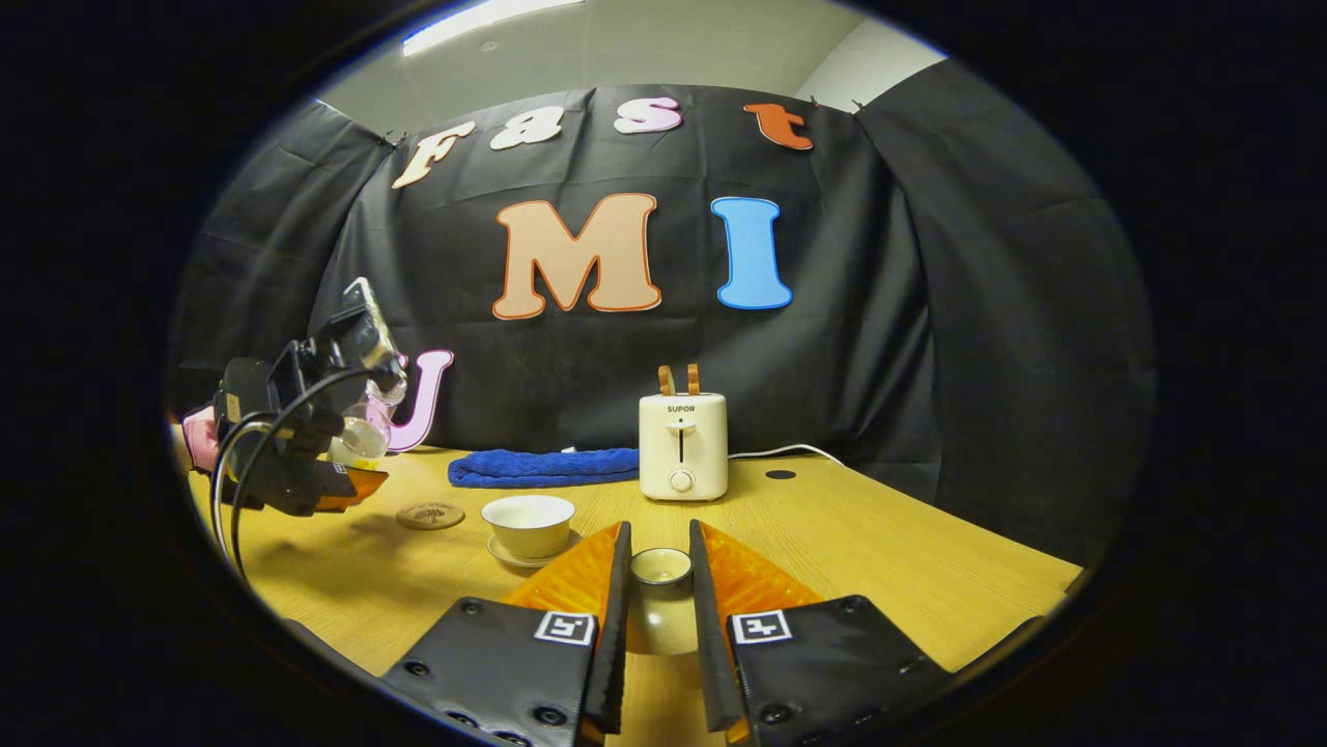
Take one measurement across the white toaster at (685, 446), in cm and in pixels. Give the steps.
Actual size ≈ 12.7 cm
Edges: (639, 448), (727, 446)
Size in the image = √((727 - 639)² + (448 - 446)²) = 88 px
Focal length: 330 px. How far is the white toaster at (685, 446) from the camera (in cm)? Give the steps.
Depth = focal length × actual size / size in the image = 330 × 12.7 / 88 = 47.6 cm
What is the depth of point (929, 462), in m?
0.55
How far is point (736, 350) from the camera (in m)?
0.69
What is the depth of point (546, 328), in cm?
70.8
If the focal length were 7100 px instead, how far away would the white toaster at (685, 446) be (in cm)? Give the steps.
Depth = focal length × actual size / size in the image = 7100 × 12.7 / 88 = 1024.7 cm
